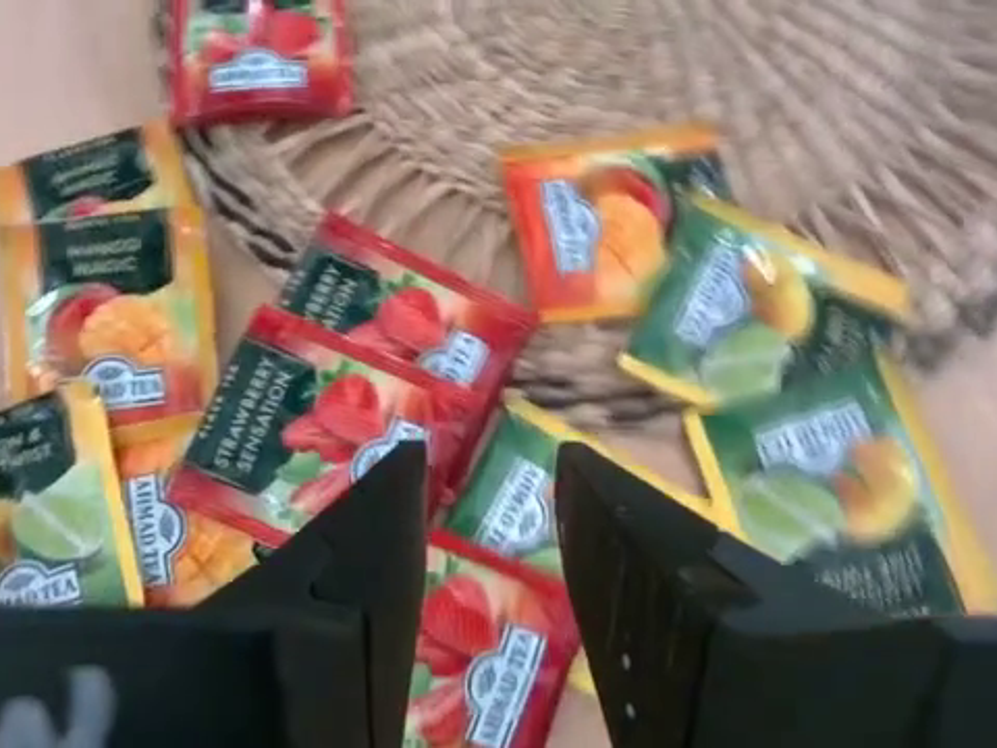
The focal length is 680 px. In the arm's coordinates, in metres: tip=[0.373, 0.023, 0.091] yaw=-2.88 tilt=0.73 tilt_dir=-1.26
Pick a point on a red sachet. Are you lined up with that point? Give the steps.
Red sachet: pixel (482, 645)
Going straight down, the gripper lands at: (478, 552)
Offset right in the picture: about 0.001 m
Offset up in the picture: about -0.025 m
Picture right, in the arm's axes = (cos(yaw), sin(yaw)) = (cos(-2.88), sin(-2.88)) = (-0.966, -0.259)
Picture up, in the arm's axes = (-sin(yaw), cos(yaw)) = (0.259, -0.966)
Move = offset right * picture right + offset up * picture up = 0.001 * (-0.966, -0.259) + (-0.025) * (0.259, -0.966) = (-0.007, 0.024) m
Goal = tip + move = (0.373, 0.023) + (-0.007, 0.024) = (0.366, 0.047) m
Length of the move = sqrt((-0.007)^2 + 0.024^2) = 0.025 m
Lined up (within 0.02 m)? 0.025 >= 0.02, so no
